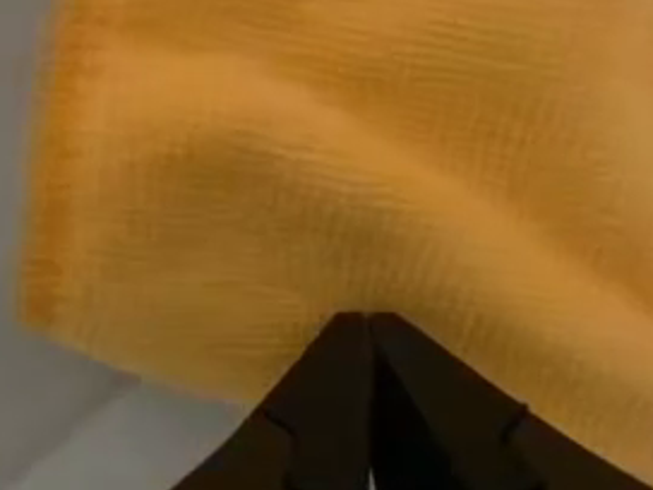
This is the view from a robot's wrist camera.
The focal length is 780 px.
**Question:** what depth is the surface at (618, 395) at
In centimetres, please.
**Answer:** about 11.3 cm

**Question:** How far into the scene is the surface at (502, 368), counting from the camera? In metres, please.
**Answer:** about 0.112 m

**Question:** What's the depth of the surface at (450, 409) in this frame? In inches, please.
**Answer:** about 3.0 in

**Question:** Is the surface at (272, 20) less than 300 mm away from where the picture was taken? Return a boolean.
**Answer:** true

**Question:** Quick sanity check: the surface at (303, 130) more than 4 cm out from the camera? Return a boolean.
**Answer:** true

